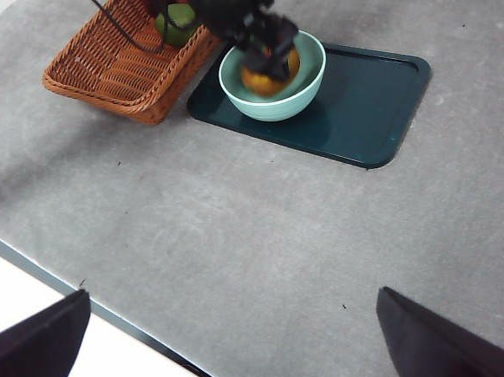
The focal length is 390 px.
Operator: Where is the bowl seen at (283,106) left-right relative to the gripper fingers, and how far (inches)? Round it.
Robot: Right by 2 inches
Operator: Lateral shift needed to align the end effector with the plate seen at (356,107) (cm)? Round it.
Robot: Right by 14 centimetres
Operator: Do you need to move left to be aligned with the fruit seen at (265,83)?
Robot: No
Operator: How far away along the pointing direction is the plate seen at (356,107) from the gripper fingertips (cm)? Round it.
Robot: 36 centimetres
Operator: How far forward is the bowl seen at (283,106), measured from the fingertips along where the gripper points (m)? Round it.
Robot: 0.32 metres
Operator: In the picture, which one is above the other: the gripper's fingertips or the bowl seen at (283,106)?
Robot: The bowl seen at (283,106)
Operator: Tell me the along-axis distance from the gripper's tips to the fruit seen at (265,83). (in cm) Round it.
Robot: 35 centimetres
